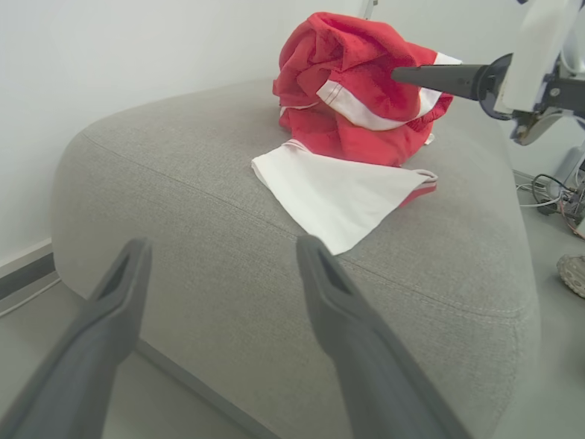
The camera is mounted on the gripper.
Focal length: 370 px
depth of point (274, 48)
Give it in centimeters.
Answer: Point (274, 48) sits about 113.5 cm away.
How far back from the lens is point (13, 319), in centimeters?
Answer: Its depth is about 53.5 cm.
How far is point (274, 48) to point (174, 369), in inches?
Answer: Best guess: 39.6 in.
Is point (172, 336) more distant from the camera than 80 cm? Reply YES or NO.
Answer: NO
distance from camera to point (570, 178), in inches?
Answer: Estimated at 56.1 in.
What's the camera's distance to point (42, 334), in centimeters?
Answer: Somewhere near 53.1 cm.
